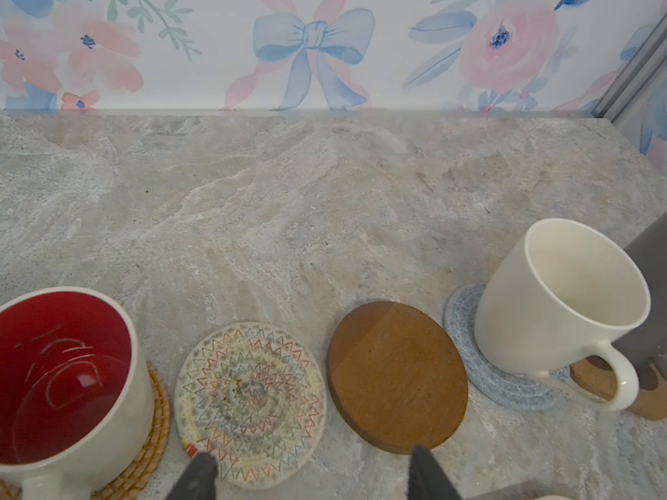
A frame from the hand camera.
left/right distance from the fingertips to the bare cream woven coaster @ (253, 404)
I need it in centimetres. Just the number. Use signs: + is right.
-3.4

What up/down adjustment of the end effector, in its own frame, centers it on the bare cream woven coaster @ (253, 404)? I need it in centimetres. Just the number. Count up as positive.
-13.4

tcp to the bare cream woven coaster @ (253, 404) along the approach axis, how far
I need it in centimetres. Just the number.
14.3

